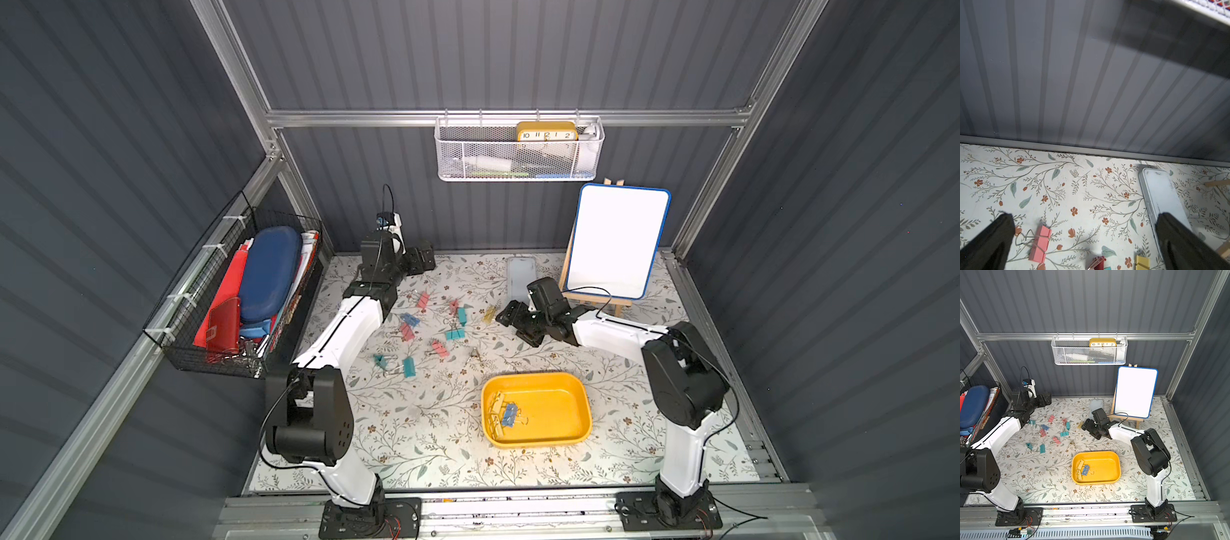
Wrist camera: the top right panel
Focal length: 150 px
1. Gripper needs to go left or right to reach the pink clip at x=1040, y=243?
Measured against the claw, the pink clip at x=1040, y=243 lies left.
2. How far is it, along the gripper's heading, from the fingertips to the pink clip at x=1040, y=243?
Ignoring sideways offset, the pink clip at x=1040, y=243 is ahead of the fingertips along the approach axis by 3.9 inches.
